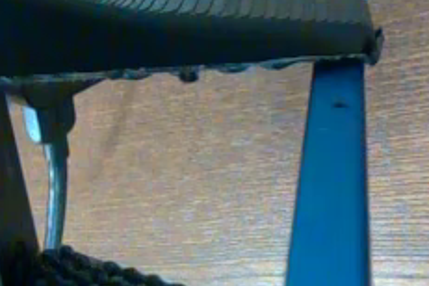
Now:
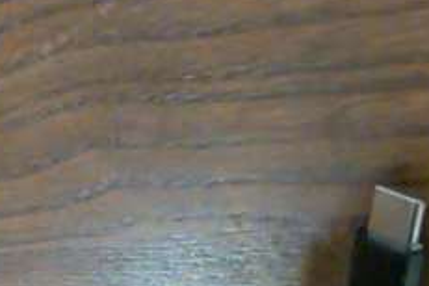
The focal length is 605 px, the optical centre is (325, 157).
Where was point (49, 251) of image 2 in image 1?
out of view
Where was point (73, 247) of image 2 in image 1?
out of view
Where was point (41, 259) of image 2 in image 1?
out of view
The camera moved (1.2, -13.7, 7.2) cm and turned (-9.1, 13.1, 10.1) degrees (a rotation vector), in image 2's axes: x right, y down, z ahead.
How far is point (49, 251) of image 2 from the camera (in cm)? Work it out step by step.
Same point in image 1: out of view, so can't triangulate
Depth ≈ 12.2 cm
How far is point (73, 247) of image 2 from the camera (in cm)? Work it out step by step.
Same point in image 1: out of view, so can't triangulate
Depth ≈ 11.9 cm
